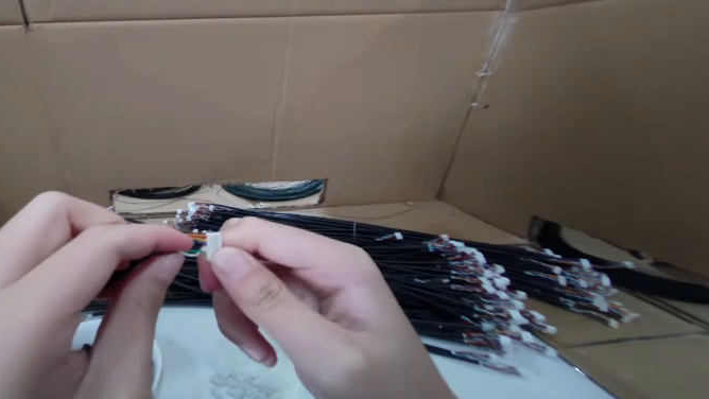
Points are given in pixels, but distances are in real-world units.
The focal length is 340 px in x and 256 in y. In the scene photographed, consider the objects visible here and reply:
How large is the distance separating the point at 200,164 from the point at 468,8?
51.6 cm

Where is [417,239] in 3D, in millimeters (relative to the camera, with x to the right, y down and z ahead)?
(76, 72, 592)

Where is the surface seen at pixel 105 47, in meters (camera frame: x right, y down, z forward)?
(-0.315, -0.280, 0.351)

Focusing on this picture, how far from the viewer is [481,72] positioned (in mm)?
682

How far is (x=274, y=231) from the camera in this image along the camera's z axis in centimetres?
13.6

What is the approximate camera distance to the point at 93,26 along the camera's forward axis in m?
0.327

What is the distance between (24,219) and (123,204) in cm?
58.0

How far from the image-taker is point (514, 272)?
0.580 metres

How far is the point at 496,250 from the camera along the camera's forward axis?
1.966 feet

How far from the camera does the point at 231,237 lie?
0.131 m

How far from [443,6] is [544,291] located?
1.714 ft

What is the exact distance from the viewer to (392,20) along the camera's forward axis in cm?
55.4

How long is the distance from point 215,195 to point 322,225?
0.252 m

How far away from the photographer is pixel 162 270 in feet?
0.359

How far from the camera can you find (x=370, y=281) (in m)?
0.144

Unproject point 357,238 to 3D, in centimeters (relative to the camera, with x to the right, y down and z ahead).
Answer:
(0.1, 7.5, 57.6)
